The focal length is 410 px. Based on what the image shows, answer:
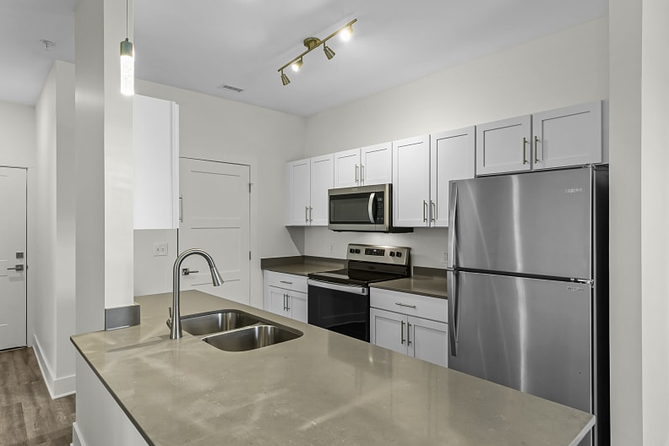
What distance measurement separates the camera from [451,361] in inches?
98.9

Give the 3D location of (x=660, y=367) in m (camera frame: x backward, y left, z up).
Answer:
(-2.20, -1.71, -0.76)

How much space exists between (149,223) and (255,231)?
7.19 feet

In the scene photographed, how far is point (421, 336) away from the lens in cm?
296

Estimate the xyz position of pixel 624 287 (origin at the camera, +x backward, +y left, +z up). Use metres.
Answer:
(-1.90, -1.32, -0.29)

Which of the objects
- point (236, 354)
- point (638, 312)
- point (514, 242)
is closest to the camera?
point (236, 354)

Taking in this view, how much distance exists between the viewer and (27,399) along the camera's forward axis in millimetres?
3049

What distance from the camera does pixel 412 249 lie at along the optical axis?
12.4 ft

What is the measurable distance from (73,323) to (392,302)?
260cm

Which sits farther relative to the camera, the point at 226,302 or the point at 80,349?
the point at 226,302

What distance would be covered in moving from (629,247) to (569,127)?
92 centimetres

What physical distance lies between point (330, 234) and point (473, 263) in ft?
7.74

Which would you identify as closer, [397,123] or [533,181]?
[533,181]

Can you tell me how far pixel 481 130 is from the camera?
2925 mm

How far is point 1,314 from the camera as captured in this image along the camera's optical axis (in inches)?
162

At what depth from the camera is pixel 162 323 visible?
6.69 feet

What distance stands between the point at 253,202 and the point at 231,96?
1.13m

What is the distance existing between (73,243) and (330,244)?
2482 mm

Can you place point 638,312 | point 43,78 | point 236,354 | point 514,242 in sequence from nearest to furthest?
1. point 236,354
2. point 638,312
3. point 514,242
4. point 43,78

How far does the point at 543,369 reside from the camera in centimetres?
210

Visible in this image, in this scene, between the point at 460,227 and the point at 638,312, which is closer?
the point at 638,312

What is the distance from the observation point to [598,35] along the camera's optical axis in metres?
2.67

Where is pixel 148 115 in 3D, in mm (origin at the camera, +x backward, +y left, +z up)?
(-2336, 1089, 628)
